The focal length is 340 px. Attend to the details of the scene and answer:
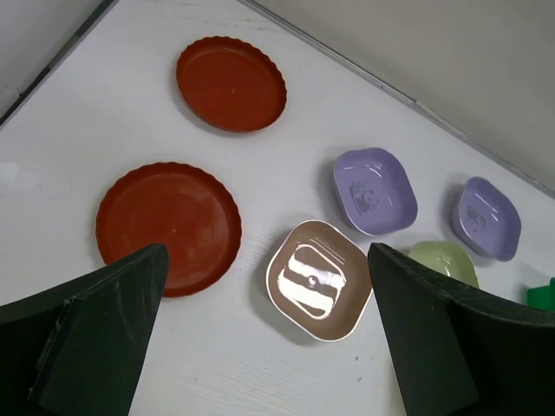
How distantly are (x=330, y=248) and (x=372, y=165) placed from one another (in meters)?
0.173

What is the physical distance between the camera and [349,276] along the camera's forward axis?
1.631 ft

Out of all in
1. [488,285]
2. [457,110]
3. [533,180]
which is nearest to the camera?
[488,285]

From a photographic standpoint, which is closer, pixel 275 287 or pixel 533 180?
pixel 275 287

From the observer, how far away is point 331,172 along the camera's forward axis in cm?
55.3

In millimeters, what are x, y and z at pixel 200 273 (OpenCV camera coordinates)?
(-100, 76, 427)

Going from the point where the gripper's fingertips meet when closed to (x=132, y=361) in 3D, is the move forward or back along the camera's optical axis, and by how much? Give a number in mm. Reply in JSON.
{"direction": "back", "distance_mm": 35}

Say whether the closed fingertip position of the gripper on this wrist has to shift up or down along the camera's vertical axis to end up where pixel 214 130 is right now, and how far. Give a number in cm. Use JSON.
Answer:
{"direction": "up", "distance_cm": 13.8}

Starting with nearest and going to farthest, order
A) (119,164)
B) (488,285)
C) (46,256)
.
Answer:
(46,256)
(119,164)
(488,285)

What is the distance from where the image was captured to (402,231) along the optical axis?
22.34 inches

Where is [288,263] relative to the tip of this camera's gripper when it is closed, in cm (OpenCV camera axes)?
(1.8, 5.5, 32.6)

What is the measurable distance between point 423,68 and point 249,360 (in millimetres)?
589

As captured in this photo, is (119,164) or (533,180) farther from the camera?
(533,180)

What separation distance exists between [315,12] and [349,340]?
55.6cm

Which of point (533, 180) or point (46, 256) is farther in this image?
point (533, 180)

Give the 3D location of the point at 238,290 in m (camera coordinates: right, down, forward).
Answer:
(-0.054, 0.101, 0.439)

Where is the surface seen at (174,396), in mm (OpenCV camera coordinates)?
(-118, 206, 378)

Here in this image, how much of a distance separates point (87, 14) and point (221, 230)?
390mm

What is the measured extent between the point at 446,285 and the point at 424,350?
20mm

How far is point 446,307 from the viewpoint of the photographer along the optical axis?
8.4 cm

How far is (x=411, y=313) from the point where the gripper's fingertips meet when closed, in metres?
0.066

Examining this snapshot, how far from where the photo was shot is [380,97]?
2.139 ft

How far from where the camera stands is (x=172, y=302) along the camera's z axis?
1.334 feet

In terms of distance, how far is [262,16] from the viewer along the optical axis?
609 mm

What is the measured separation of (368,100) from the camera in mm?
639

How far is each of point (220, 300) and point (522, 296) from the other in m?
0.565

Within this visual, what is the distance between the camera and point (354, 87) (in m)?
0.635
